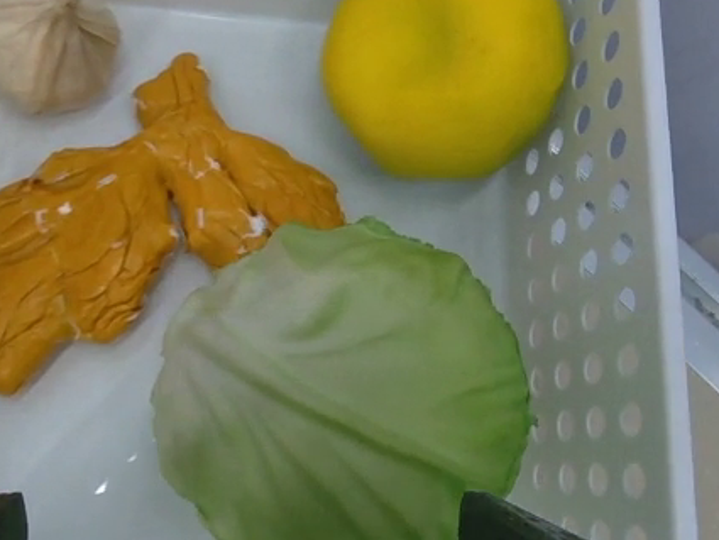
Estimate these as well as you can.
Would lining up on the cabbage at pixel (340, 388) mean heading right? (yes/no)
Yes
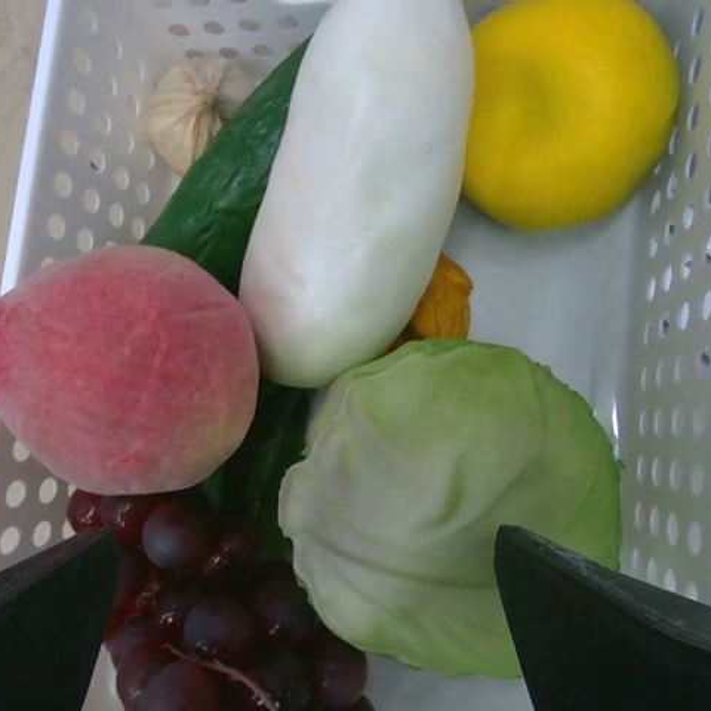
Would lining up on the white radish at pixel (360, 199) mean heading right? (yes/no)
Yes
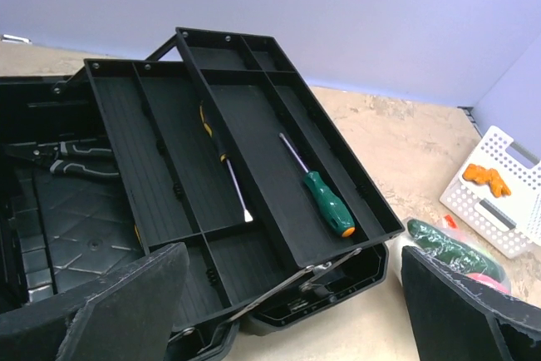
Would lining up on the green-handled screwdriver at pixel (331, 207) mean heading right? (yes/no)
Yes
